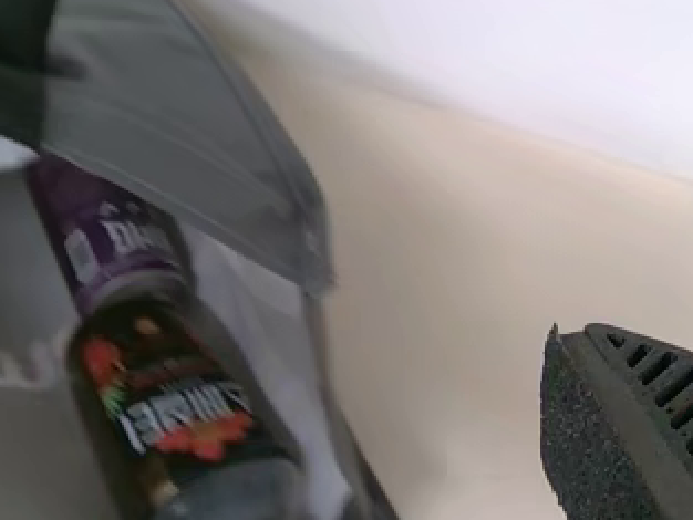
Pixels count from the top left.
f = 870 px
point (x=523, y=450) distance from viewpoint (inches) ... 16
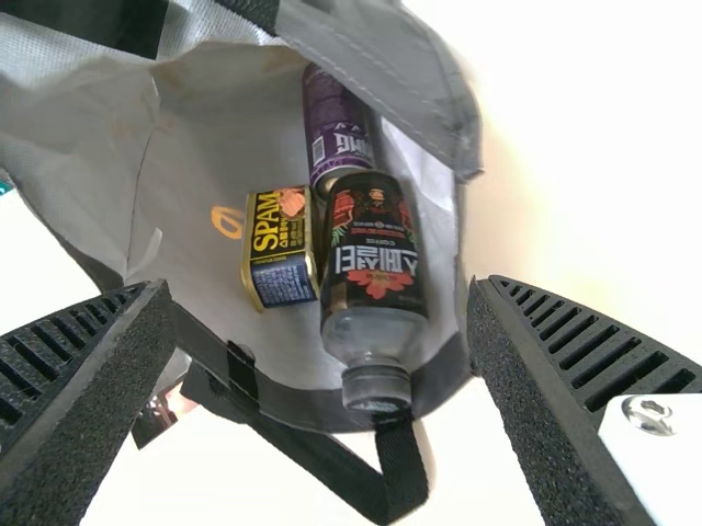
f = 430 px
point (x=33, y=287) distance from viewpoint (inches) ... 16
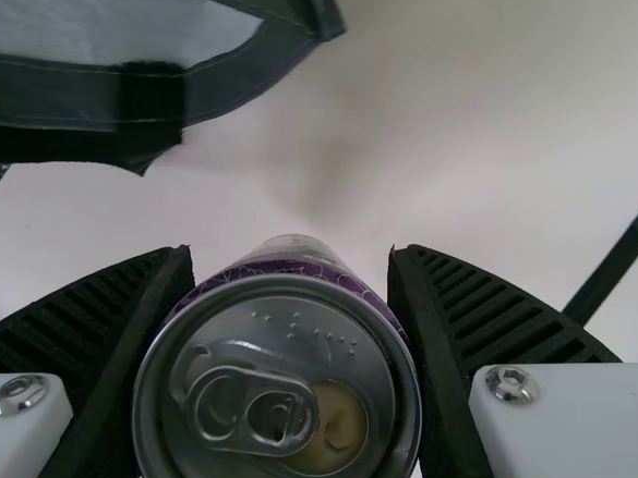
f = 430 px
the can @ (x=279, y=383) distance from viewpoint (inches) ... 3
